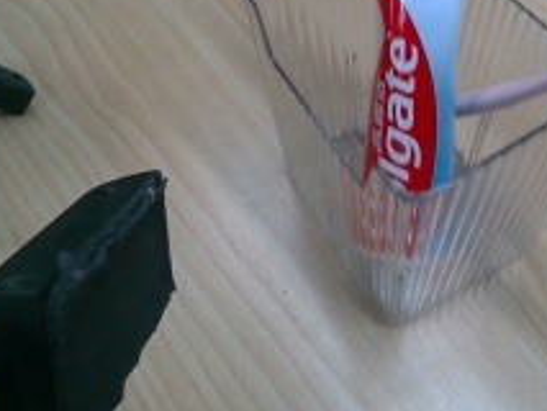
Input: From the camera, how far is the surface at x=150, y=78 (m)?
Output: It's 0.324 m away.
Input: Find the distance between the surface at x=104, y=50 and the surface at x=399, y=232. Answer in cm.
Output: It comes to 25.2 cm.
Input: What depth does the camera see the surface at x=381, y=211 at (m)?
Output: Roughly 0.156 m from the viewpoint.
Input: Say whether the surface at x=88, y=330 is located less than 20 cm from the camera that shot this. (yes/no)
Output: yes
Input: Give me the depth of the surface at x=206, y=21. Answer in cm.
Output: 34.5 cm from the camera.
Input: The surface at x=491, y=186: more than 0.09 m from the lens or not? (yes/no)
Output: yes
